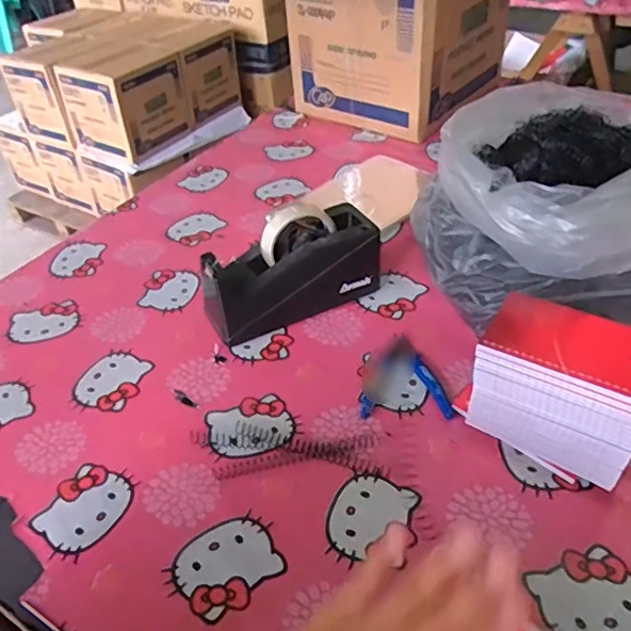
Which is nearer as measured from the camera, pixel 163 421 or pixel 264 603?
pixel 264 603

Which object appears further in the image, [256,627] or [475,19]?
[475,19]

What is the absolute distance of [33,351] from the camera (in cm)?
70.4

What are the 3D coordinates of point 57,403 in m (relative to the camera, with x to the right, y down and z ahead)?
(-0.270, 0.092, 0.626)

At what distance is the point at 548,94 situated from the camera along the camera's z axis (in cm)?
68.4

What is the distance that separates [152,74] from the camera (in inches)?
87.79

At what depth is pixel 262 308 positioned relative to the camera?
2.186 feet

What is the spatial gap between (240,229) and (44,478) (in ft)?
1.47

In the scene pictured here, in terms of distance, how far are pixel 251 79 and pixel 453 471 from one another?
8.400 ft

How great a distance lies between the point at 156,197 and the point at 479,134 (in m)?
0.52

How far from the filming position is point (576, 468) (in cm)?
50.5

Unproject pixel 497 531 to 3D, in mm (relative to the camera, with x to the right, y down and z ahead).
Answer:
(149, 177, 491)

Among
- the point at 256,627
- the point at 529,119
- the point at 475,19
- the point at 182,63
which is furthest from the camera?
the point at 182,63

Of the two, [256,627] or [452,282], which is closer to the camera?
[256,627]

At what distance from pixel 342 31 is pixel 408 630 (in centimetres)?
97.9

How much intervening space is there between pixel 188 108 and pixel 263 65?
528mm

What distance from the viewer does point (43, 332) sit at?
2.379 ft

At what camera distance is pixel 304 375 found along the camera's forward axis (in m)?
0.64

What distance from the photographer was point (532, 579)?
1.506 ft

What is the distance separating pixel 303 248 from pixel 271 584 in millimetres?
346

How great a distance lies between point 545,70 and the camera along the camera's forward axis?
8.535 ft

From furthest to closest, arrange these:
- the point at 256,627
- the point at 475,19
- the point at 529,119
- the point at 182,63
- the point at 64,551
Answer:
the point at 182,63, the point at 475,19, the point at 529,119, the point at 64,551, the point at 256,627

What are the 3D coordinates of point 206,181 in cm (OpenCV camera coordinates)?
(-18.2, -22.3, 100.0)
